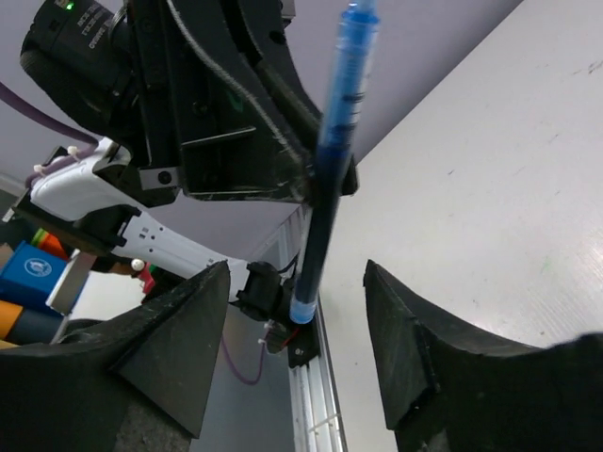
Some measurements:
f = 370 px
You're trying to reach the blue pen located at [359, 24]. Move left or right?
Right
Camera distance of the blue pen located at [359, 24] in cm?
7.6cm
